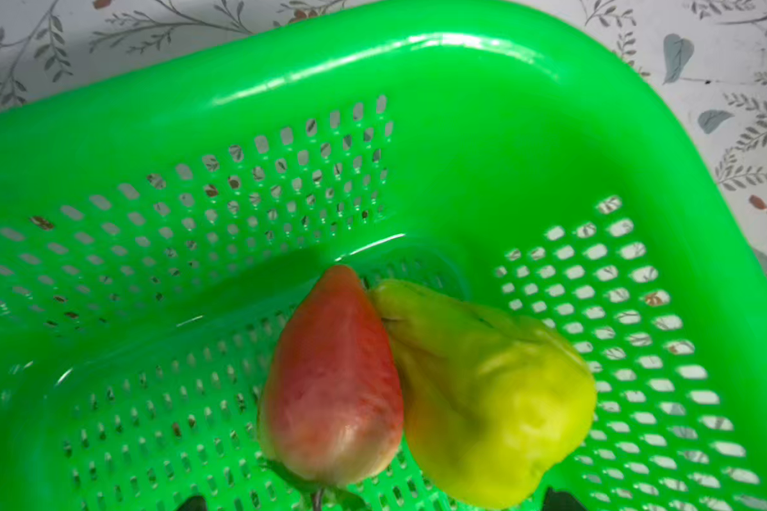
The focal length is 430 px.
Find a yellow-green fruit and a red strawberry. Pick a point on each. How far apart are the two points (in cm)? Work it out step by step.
Yellow-green fruit: at (486, 400), depth ≈ 13.0 cm
Red strawberry: at (330, 379), depth ≈ 13.2 cm
Gap across the image ≈ 4.7 cm
Depth gap = 13.2 - 13.0 = 0.2 cm
Total distance = sqrt(gap across the image^2 + depth gap^2) = sqrt(4.7^2 + 0.2^2) = 4.7 cm
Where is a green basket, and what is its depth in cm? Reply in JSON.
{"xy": [426, 54], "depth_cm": 11.8}
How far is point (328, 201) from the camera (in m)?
0.161
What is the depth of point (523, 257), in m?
0.172
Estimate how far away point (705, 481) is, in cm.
13.3
